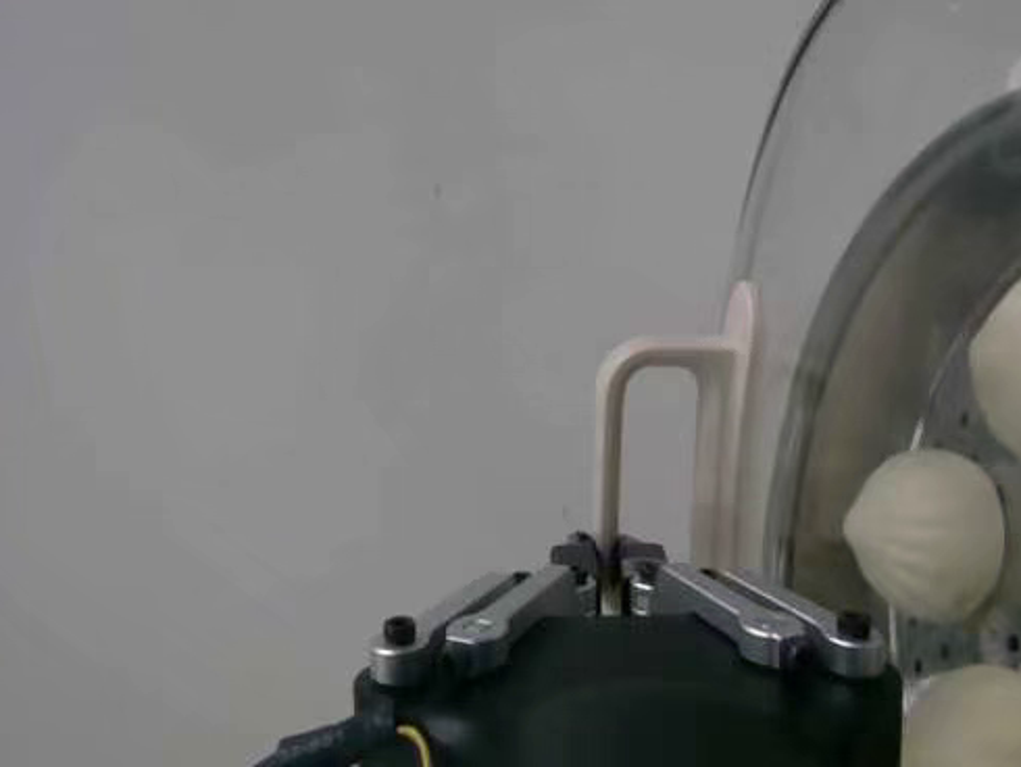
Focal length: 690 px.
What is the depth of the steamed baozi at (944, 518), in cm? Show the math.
Physical size ≈ 6.9 cm
Endpoints: (875, 588), (987, 476)
Apparent size = √((987 - 875)² + (588 - 476)²) = 158 px
Depth = focal length × physical size / apparent size = 690 × 6.9 / 158 = 30.1 cm
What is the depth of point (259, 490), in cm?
53.7
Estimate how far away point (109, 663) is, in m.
0.542
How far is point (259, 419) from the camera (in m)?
0.534
